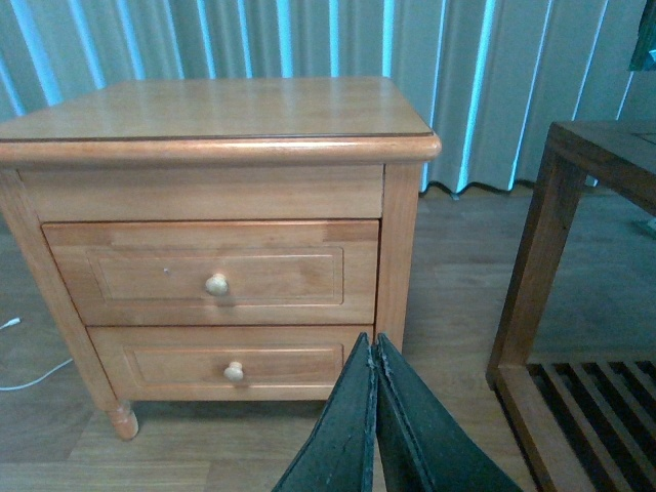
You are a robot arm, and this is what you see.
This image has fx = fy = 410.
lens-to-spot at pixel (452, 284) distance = 1008 millimetres
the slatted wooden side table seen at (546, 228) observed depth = 566 millimetres
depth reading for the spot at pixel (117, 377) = 571 millimetres
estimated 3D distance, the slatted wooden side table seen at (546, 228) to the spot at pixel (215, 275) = 449 millimetres
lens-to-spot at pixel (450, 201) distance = 1413 millimetres
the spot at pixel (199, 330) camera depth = 521 millimetres
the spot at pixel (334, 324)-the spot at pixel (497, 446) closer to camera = The spot at pixel (334, 324)
